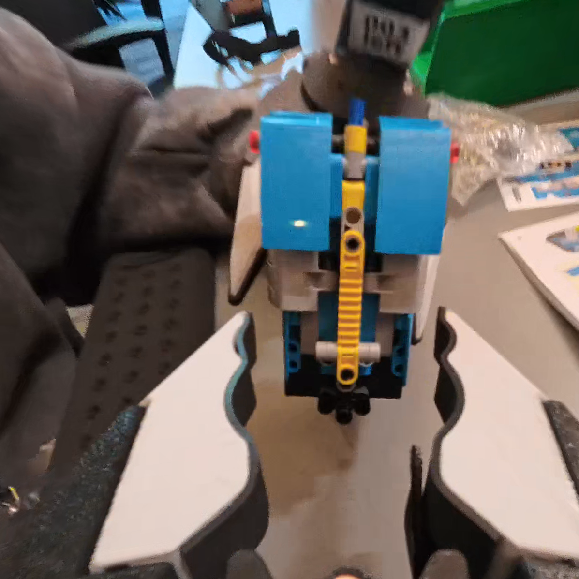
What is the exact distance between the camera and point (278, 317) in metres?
0.315

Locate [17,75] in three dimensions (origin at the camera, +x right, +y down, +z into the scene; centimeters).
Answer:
(-18.1, -14.1, 33.1)

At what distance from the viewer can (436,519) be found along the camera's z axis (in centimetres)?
6.4

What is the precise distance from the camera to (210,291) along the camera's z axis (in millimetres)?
347

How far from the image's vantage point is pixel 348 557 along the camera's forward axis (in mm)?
182

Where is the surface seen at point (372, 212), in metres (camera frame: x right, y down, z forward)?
(0.031, -0.027, 0.143)

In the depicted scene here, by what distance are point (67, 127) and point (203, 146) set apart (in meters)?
0.103

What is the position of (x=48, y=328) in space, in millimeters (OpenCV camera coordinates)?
(-178, 34, 329)

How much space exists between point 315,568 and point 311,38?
79.4 centimetres

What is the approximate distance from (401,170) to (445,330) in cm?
5.7

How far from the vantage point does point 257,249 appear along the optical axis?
0.180 meters

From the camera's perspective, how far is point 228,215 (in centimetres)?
36.1

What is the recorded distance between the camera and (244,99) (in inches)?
13.86

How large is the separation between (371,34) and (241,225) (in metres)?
0.127

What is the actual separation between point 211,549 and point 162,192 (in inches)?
13.17

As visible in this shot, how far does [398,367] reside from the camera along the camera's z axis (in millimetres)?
167

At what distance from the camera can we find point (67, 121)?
13.98 inches

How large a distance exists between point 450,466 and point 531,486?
0.014 metres
